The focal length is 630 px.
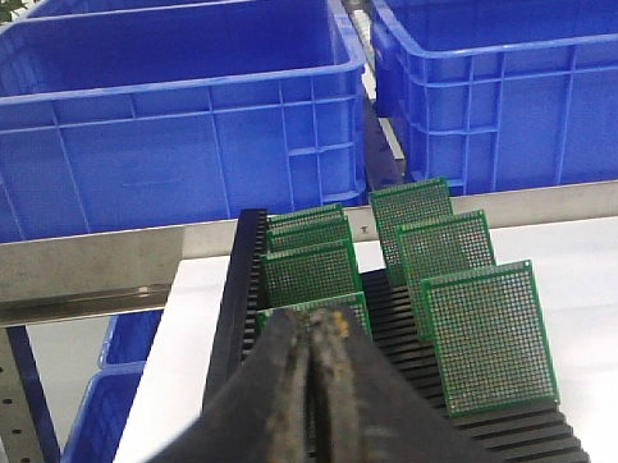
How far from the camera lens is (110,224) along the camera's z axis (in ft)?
2.054

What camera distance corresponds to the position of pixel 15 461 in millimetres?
891

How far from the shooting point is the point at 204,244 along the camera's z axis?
2.074 ft

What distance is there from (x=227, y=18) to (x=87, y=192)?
1.119 ft

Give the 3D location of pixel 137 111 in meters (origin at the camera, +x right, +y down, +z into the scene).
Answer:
(-0.154, -0.108, 0.561)

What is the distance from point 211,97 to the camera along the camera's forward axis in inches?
21.95

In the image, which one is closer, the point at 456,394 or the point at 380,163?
the point at 456,394

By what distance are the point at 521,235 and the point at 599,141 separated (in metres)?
0.119

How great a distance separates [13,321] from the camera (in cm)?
66.7

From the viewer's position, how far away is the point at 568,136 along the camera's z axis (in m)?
0.604

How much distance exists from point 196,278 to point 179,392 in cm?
16.8

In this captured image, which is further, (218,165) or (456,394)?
(218,165)

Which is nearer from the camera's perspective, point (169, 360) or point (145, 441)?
point (145, 441)

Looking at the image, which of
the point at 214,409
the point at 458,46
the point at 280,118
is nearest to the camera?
the point at 214,409

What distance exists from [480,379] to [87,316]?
460 millimetres

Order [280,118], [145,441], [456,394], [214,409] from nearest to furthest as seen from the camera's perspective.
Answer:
[214,409] → [456,394] → [145,441] → [280,118]

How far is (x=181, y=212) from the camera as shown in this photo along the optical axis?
62.6cm

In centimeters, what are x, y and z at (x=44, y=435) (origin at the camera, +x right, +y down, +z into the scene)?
(-37.1, 28.5, 89.7)

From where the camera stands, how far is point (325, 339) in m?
0.111

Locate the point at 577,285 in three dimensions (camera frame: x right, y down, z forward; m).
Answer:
(0.218, 0.044, 0.515)

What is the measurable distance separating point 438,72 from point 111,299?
0.403 meters

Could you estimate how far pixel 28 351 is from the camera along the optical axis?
2.814ft

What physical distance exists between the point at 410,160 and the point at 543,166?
13.0cm
